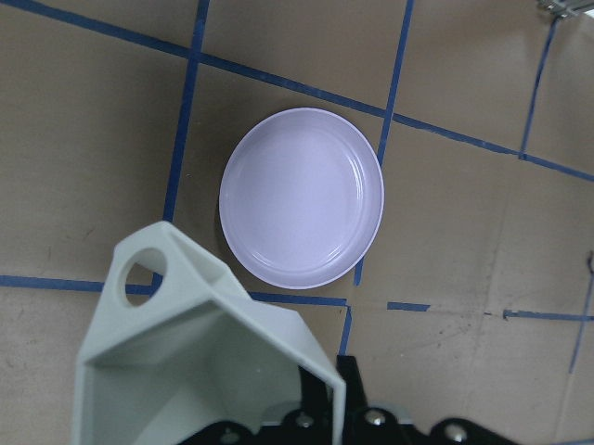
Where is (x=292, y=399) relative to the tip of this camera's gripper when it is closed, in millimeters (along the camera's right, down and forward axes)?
(-15, 8, -1)

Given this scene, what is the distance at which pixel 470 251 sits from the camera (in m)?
0.59

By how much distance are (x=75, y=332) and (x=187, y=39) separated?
30.7 cm

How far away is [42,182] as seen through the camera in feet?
1.28

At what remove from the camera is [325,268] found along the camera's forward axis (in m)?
0.50

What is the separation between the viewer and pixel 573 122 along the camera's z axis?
0.63 metres

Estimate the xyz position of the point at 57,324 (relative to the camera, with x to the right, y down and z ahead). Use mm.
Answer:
(-234, 98, 411)

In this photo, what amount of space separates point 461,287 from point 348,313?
0.18 m

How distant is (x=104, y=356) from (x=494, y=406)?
0.67 metres

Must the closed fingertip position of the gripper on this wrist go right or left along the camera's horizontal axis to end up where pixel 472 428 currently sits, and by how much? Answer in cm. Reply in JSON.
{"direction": "right", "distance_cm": 3.1}

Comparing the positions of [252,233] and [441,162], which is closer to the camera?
[252,233]

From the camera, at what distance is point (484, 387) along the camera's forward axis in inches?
25.08

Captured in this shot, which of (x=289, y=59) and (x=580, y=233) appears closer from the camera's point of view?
(x=289, y=59)

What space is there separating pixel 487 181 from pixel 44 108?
0.53 m

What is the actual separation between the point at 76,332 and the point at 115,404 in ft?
1.07

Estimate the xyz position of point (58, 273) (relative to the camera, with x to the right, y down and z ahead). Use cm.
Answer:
(-22.9, 5.0, 40.6)

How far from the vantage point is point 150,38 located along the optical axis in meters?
0.41

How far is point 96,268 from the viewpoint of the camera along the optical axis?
1.370 feet

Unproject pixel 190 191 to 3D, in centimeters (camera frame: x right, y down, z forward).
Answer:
(-11.3, -3.1, 44.0)

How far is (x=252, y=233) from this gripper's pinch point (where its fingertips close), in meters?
0.32

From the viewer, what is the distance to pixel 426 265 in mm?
567

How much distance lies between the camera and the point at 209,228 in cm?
45.2

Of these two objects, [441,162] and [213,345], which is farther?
[441,162]

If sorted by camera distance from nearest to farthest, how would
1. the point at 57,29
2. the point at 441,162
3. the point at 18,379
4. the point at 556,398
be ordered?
1. the point at 57,29
2. the point at 18,379
3. the point at 441,162
4. the point at 556,398

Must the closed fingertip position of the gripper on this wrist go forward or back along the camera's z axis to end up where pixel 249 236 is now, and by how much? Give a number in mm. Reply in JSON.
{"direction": "forward", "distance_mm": 303}

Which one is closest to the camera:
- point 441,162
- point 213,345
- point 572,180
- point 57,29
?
point 213,345

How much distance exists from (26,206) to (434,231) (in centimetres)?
46.0
